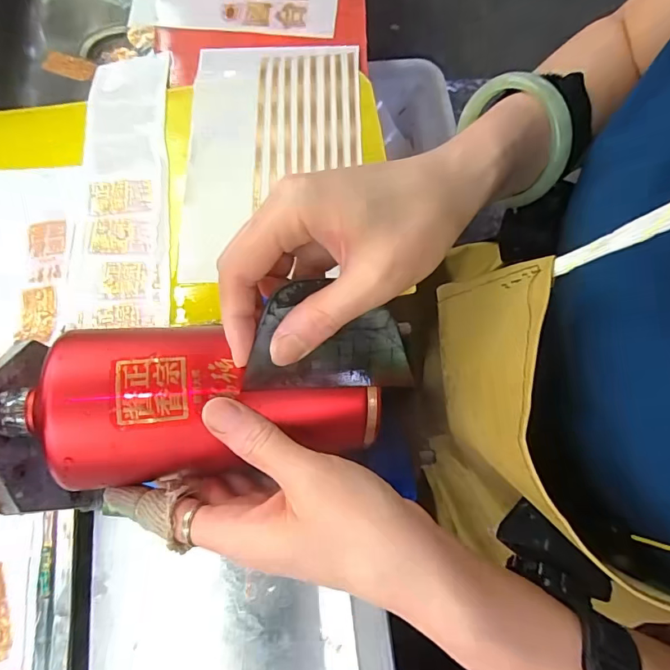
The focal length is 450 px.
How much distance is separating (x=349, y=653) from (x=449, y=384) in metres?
0.19

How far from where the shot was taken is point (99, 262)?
14.85 inches

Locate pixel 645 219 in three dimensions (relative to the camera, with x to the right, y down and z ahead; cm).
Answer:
(11.4, -4.2, 17.1)

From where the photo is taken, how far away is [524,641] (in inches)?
7.71

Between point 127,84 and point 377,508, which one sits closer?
point 377,508

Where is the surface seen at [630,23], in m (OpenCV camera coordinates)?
(0.185, -0.195, 0.293)

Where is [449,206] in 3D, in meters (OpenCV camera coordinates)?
(0.051, -0.058, 0.205)

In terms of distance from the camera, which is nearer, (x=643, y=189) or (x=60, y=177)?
(x=643, y=189)

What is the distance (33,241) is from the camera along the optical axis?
1.250ft

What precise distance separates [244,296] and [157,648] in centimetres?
25.6

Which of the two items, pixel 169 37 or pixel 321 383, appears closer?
pixel 321 383

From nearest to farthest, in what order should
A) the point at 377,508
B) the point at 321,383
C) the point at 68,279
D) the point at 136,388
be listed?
1. the point at 377,508
2. the point at 136,388
3. the point at 321,383
4. the point at 68,279

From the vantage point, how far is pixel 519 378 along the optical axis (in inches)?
7.23

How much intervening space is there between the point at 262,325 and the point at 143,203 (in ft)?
0.80

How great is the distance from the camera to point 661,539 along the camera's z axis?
0.19m

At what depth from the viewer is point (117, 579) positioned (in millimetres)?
308

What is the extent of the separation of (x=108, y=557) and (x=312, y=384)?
0.21m

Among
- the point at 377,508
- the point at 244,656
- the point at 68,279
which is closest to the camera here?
the point at 377,508

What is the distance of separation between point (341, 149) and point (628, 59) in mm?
220

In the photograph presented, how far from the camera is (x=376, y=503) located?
0.615ft

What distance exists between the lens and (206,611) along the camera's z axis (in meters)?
0.30

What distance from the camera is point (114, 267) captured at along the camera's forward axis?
0.38 metres

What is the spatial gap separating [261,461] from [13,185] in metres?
0.37
